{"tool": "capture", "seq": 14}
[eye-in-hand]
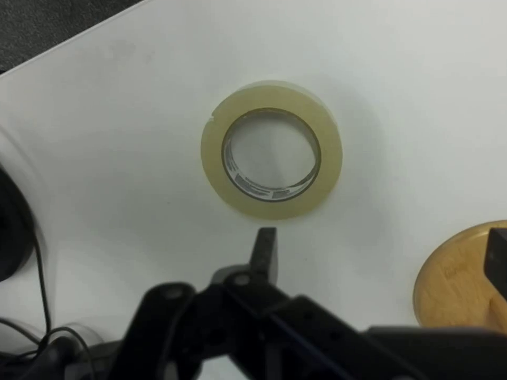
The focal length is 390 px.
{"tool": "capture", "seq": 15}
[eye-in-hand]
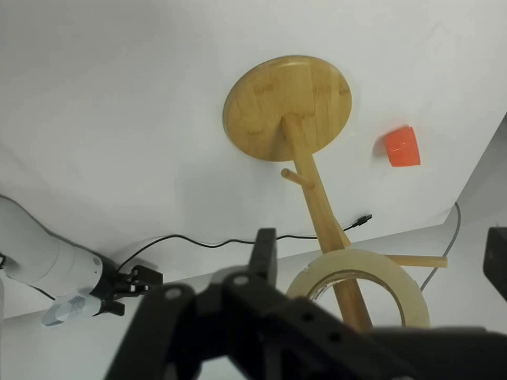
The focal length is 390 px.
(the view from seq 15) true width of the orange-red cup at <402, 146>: 4.6 cm.
